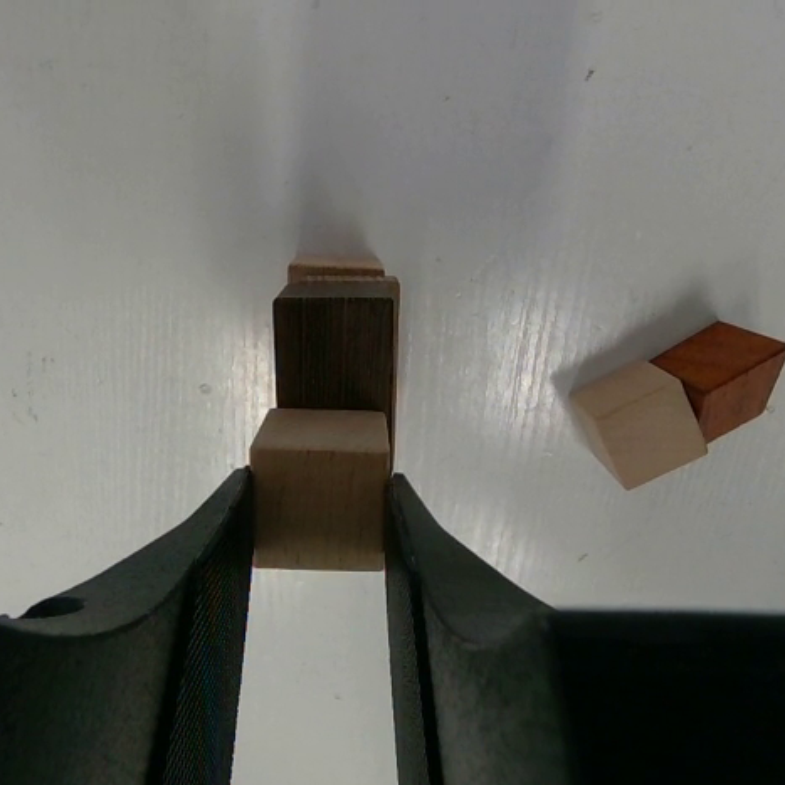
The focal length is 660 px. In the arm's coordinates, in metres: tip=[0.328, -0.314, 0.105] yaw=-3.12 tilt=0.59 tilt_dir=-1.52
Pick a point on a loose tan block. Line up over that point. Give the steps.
Loose tan block: pixel (636, 426)
Spot straight below the gripper: (321, 485)
Gap right in the picture ~ 0.099 m
Gap up in the picture ~ -0.007 m, after correcting for the viewing angle (in raw pixels, the point is above the landing spot)
Picture right, in the arm's axes = (cos(yaw), sin(yaw)) = (cos(-3.12), sin(-3.12)) = (-1.000, -0.022)
Picture up, in the arm's axes = (-sin(yaw), cos(yaw)) = (0.022, -1.000)
Move = gap right * picture right + gap up * picture up = 0.099 * (-1.000, -0.022) + (-0.007) * (0.022, -1.000) = (-0.099, 0.005) m
Target = tip + move = (0.328, -0.314) + (-0.099, 0.005) = (0.229, -0.309) m
Distance to move = sqrt((-0.099)**2 + 0.005**2) = 0.099 m
Lined up before the move (within 0.02 m)? 0.099 >= 0.02, so no
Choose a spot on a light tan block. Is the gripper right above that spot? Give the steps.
Light tan block: pixel (318, 451)
Spot straight below the gripper: (321, 485)
Gap right in the picture ~ 0.000 m
Gap up in the picture ~ 0.011 m
Picture right, in the arm's axes = (cos(yaw), sin(yaw)) = (cos(-3.12), sin(-3.12)) = (-1.000, -0.022)
Picture up, in the arm's axes = (-sin(yaw), cos(yaw)) = (0.022, -1.000)
Move = gap right * picture right + gap up * picture up = 0.000 * (-1.000, -0.022) + 0.011 * (0.022, -1.000) = (0.000, -0.011) m
Target = tip + move = (0.328, -0.314) + (0.000, -0.011) = (0.328, -0.325) m
Distance to move = sqrt(0.000**2 + (-0.011)**2) = 0.011 m
Lined up (within 0.02 m)? 0.011 < 0.02, so yes
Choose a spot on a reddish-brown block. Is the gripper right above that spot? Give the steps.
Reddish-brown block: pixel (720, 379)
Spot straight below the gripper: (321, 485)
Gap right in the picture ~ 0.119 m
Gap up in the picture ~ 0.011 m
Picture right, in the arm's axes = (cos(yaw), sin(yaw)) = (cos(-3.12), sin(-3.12)) = (-1.000, -0.022)
Picture up, in the arm's axes = (-sin(yaw), cos(yaw)) = (0.022, -1.000)
Move = gap right * picture right + gap up * picture up = 0.119 * (-1.000, -0.022) + 0.011 * (0.022, -1.000) = (-0.119, -0.014) m
Target = tip + move = (0.328, -0.314) + (-0.119, -0.014) = (0.209, -0.328) m
Distance to move = sqrt((-0.119)**2 + (-0.014)**2) = 0.120 m
Lined up (within 0.02 m)? 0.120 >= 0.02, so no
